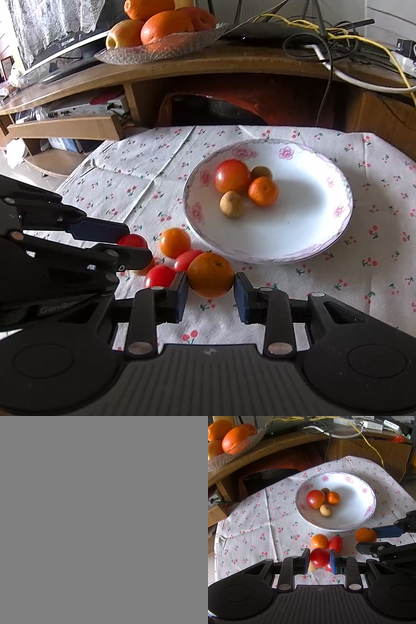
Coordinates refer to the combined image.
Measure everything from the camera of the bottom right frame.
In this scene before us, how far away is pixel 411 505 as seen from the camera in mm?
252

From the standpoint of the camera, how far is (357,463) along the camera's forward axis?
1.151ft

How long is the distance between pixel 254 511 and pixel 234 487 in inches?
5.77

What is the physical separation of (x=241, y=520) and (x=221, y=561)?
0.410 ft

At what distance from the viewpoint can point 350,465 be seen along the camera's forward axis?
0.351 metres

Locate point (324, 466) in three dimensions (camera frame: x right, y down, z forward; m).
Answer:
(0.039, -0.171, 0.353)

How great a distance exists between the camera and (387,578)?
0.056m

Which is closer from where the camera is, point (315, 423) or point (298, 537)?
point (298, 537)

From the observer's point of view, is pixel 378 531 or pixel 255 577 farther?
pixel 378 531

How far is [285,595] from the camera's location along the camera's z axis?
0.050m

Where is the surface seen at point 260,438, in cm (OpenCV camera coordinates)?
(-15.2, -23.3, 26.2)

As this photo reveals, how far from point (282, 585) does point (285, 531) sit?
0.200 meters

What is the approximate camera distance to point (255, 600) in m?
0.044

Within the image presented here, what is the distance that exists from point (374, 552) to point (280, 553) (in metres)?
0.175

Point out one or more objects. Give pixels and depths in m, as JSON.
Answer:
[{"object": "red tomato", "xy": [319, 557], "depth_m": 0.146}, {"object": "plate", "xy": [354, 526], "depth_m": 0.206}]

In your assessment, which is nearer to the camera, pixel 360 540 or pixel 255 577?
pixel 255 577

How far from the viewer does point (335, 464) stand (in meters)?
0.350

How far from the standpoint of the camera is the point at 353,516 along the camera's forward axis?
0.820 ft
